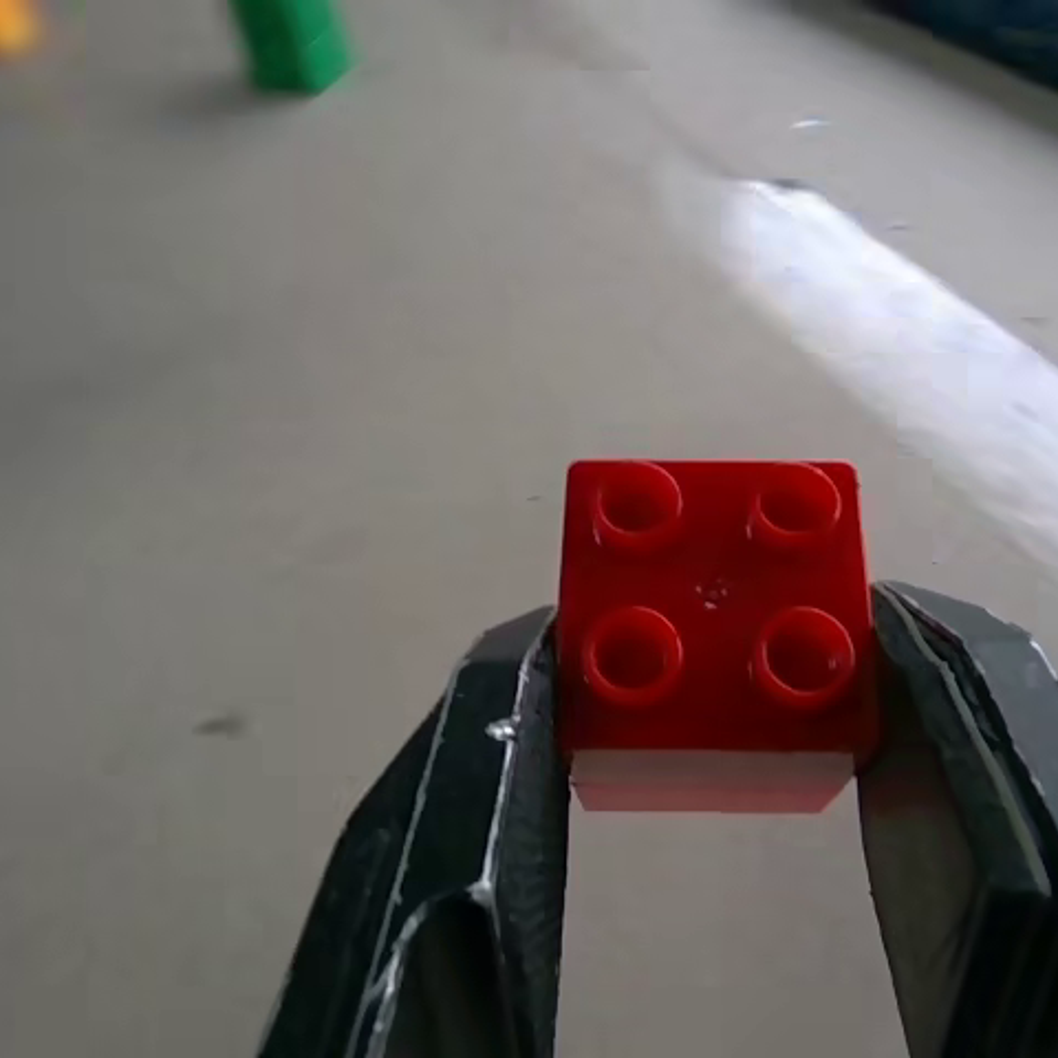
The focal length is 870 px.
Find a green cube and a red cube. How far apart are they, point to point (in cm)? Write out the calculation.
Green cube: at (292, 42), depth ≈ 32.0 cm
Red cube: at (717, 629), depth ≈ 8.6 cm
Offset in the image plane ≈ 23.9 cm
Depth offset = 32.0 - 8.6 = 23.4 cm
Distance = √(offset in the image plane² + depth offset²) = √(23.9² + 23.4²) = 33.4 cm
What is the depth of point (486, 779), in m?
0.07
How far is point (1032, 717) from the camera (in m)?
0.07
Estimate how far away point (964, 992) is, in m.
0.06
